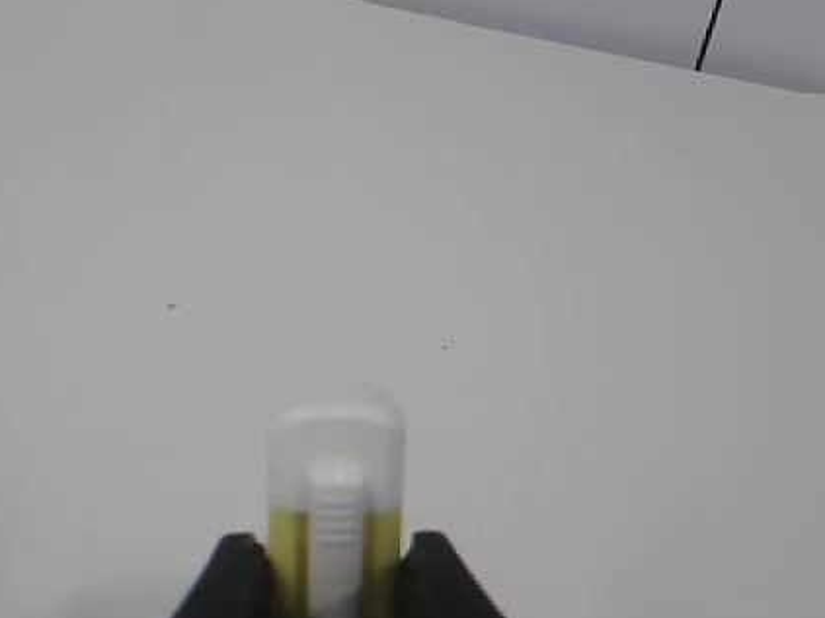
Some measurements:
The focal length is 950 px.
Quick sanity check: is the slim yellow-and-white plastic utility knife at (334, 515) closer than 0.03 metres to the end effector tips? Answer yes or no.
yes
